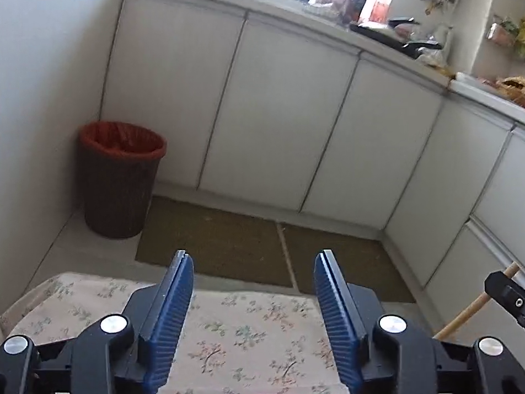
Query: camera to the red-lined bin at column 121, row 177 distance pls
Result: about 892 mm
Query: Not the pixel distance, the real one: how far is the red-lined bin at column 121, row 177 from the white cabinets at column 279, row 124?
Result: about 560 mm
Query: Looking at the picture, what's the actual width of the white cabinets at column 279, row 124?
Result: about 394 mm
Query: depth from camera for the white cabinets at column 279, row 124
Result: about 1165 mm
